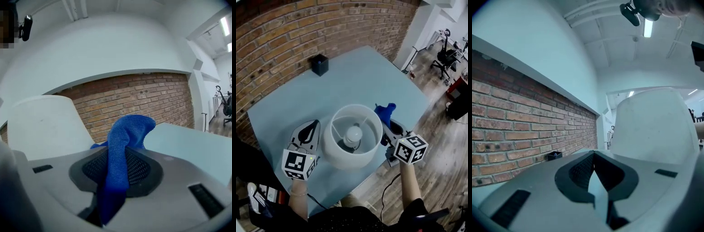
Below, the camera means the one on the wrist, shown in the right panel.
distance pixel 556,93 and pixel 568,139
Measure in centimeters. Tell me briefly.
Going straight from pixel 556,93 to pixel 568,139 covers 53.6 cm.

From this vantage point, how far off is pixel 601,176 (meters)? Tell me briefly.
Seen from the camera, pixel 601,176 lies at a depth of 0.079 m.

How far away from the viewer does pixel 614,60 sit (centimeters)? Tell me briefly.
The range from the camera to pixel 614,60 is 199.5 cm.

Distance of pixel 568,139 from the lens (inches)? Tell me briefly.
Pixel 568,139 sits 30.9 in from the camera.

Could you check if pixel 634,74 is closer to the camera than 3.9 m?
Yes.

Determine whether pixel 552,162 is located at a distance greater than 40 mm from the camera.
Yes.

